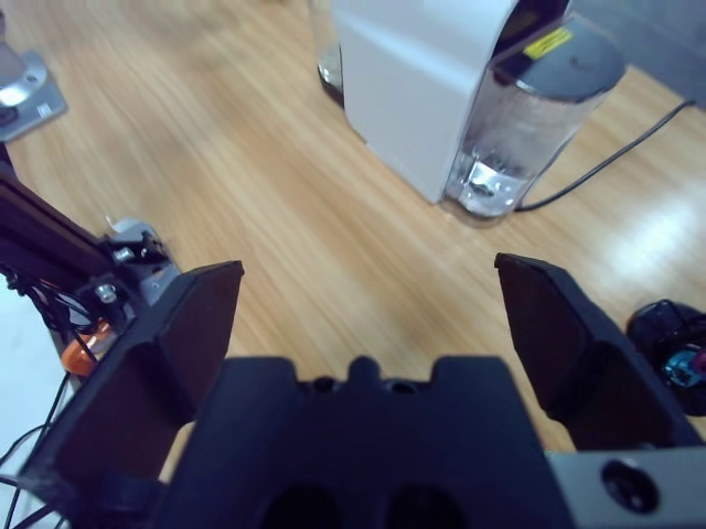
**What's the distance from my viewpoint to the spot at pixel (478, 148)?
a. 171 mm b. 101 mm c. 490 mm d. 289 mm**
d

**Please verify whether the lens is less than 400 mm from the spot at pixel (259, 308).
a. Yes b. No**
a

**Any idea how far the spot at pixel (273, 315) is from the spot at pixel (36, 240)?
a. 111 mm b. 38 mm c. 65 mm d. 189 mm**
d

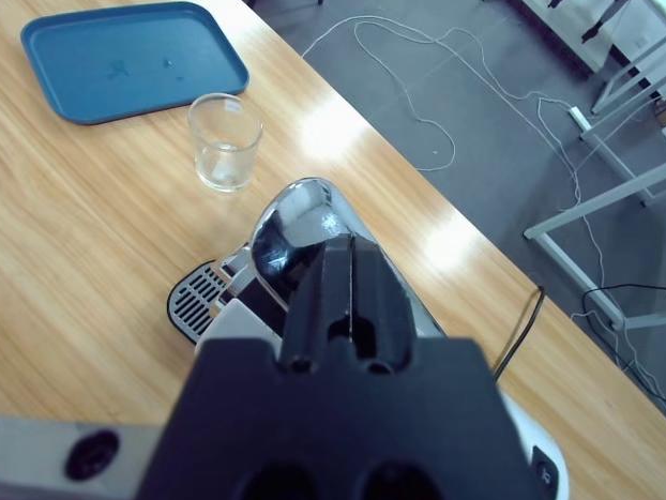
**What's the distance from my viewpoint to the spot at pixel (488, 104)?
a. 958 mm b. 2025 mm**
b

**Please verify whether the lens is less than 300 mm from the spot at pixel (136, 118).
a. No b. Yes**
a

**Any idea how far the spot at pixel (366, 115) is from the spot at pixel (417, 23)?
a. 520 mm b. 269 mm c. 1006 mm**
c

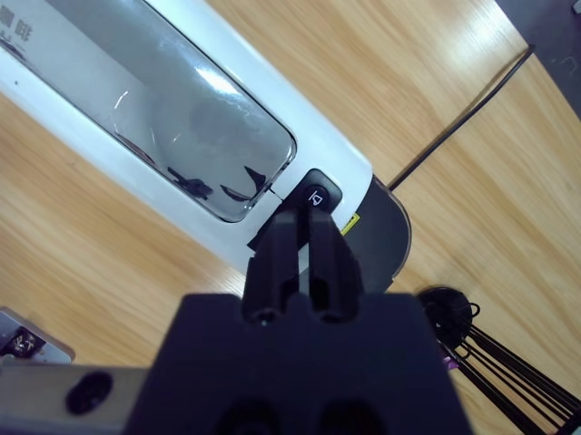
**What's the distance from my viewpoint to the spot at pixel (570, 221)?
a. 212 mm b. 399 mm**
b

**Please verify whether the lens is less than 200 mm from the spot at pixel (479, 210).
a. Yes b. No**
b

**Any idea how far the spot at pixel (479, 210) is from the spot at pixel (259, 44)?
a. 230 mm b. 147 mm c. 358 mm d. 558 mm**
c

